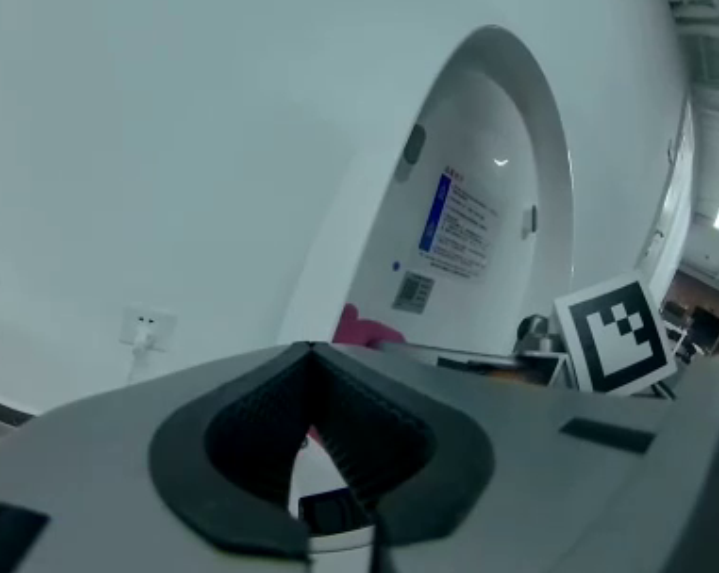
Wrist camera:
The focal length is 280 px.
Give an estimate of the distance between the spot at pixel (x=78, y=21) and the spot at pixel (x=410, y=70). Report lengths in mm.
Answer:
473 mm
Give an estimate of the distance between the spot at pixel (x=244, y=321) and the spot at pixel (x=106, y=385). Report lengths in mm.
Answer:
305 mm
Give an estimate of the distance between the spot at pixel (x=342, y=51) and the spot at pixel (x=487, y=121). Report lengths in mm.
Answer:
215 mm
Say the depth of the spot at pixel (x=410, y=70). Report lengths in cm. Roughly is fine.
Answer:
36 cm
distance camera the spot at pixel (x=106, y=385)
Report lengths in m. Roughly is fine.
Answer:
0.41 m
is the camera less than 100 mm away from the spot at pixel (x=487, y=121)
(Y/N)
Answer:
N
